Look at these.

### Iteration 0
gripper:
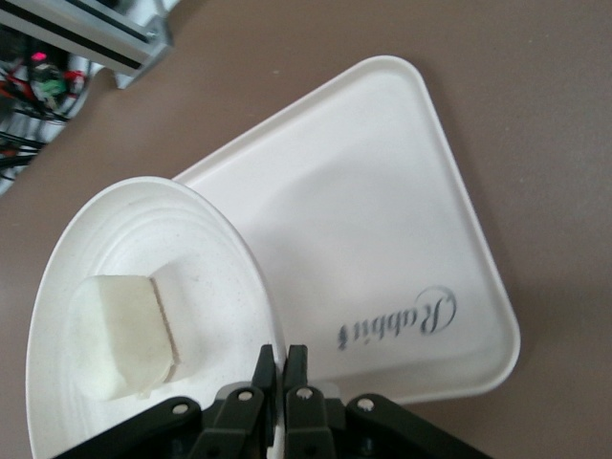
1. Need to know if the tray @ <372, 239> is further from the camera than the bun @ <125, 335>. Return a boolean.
true
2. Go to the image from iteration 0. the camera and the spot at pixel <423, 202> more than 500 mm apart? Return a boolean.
false

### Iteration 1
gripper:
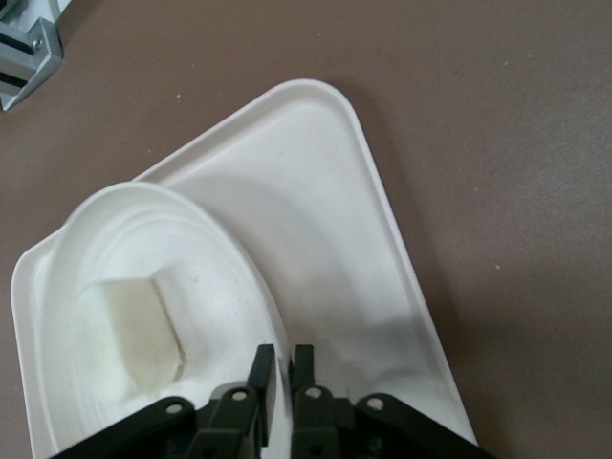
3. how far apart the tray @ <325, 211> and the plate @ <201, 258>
~74 mm
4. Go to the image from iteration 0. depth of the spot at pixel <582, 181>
~204 mm

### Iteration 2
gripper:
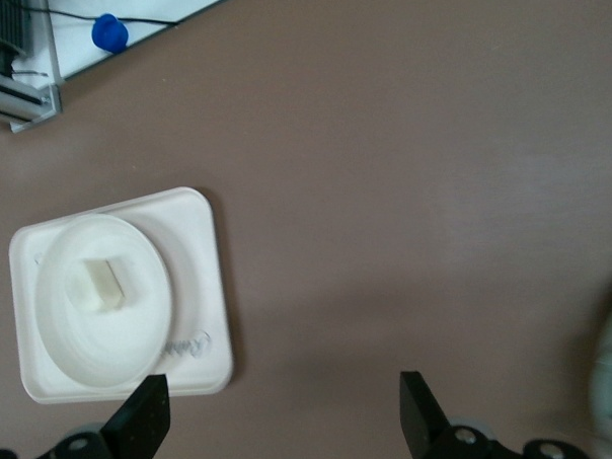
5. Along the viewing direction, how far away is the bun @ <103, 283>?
~461 mm
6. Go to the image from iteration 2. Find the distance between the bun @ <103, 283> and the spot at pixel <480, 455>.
~462 mm
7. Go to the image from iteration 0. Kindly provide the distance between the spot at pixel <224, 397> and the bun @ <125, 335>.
~90 mm
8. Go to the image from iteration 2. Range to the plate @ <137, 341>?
~448 mm
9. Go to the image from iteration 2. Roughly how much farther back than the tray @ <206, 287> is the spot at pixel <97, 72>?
~72 mm
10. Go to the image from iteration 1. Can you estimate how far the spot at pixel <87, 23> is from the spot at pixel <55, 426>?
~293 mm
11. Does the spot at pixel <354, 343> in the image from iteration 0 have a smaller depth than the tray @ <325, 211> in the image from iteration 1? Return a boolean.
false
